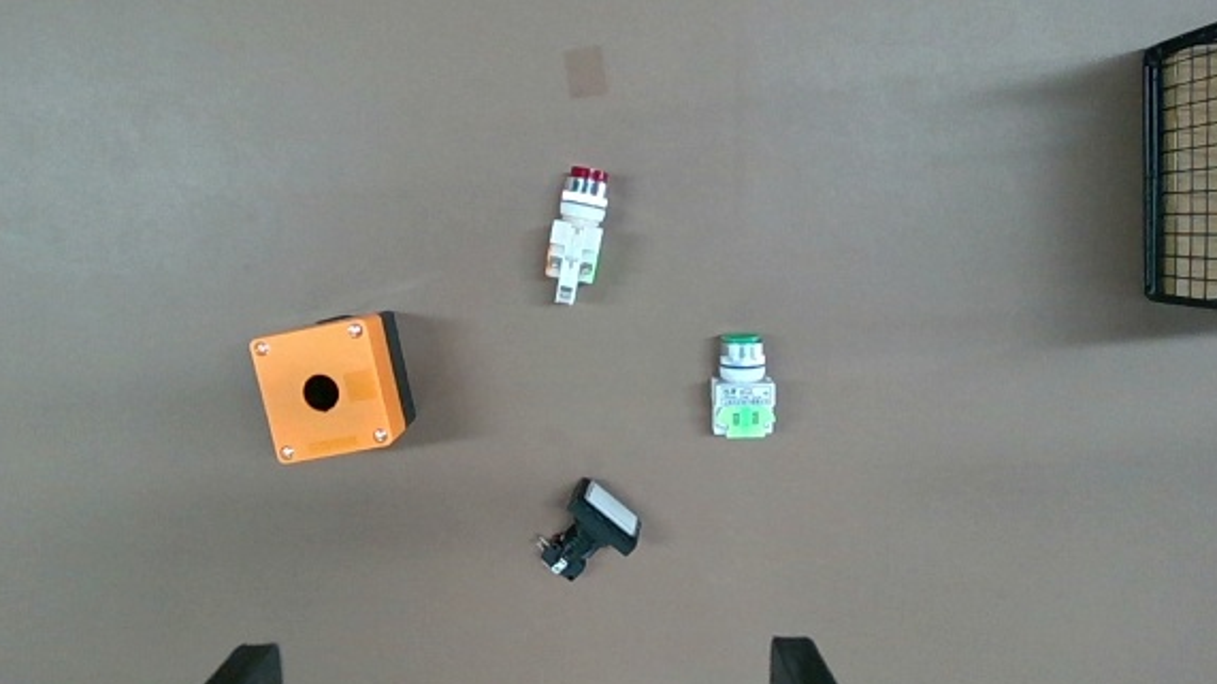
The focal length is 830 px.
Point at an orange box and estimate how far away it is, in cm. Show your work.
Pixel: (333, 376)
Edges: (266, 403), (405, 372)
Size in pixels = sqrt((405 - 266)^2 + (403 - 372)^2) = 142 px
Actual size: about 8.5 cm
Depth = focal length * actual size / size in pixels = 830 * 8.5 / 142 = 49.7 cm
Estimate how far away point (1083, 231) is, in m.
0.52
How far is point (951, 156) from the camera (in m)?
0.52
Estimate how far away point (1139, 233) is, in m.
0.52
